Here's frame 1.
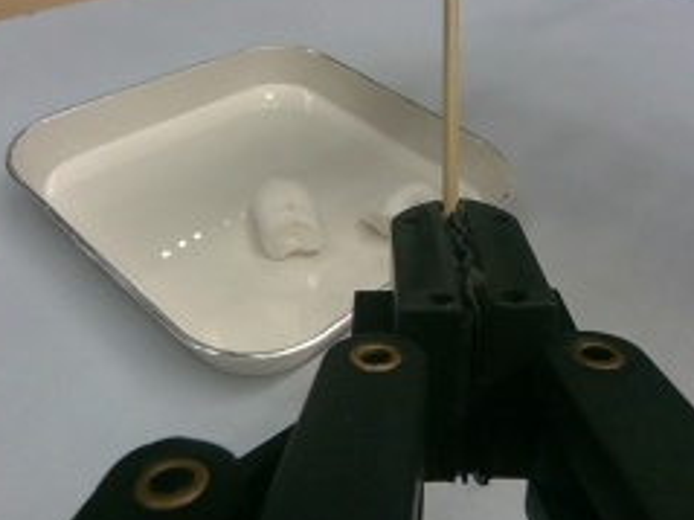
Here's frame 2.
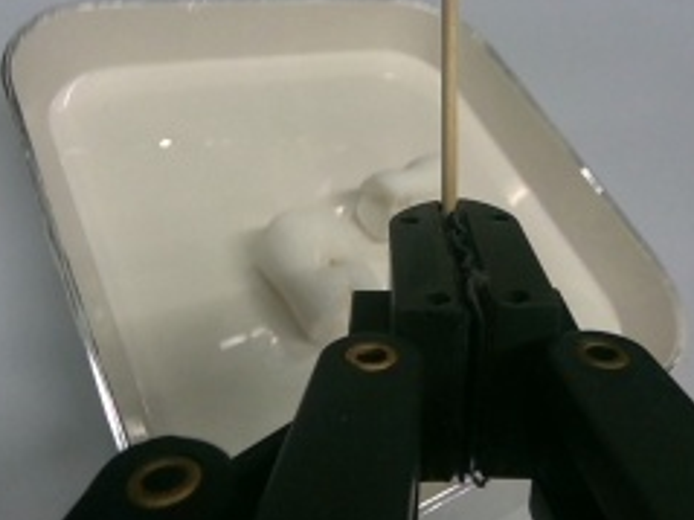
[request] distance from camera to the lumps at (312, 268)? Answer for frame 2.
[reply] 14.8 cm.
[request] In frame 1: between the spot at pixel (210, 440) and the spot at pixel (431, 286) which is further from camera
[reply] The spot at pixel (210, 440).
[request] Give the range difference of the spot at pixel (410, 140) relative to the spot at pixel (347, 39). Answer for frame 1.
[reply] -8.4 cm.
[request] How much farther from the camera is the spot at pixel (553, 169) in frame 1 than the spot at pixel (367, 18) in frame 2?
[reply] 7.4 cm.
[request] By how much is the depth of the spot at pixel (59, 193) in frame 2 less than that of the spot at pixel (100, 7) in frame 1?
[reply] 21.0 cm.
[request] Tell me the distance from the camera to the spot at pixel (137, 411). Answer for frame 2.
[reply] 12.8 cm.
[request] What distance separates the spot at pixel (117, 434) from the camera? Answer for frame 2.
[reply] 11.1 cm.
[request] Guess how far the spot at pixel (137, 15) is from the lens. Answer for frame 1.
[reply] 35.5 cm.
